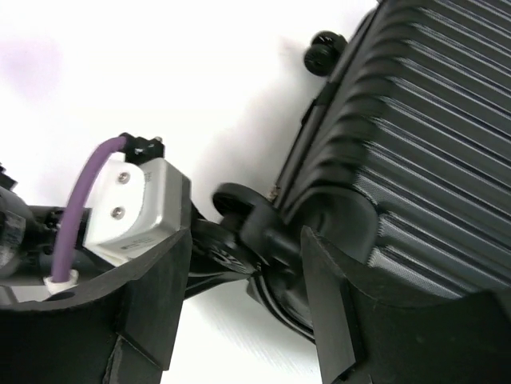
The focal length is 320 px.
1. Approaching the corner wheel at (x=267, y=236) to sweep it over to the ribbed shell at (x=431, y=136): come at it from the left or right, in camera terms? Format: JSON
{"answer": "left"}
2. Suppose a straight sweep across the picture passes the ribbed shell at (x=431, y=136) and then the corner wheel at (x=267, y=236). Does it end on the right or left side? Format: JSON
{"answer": "left"}
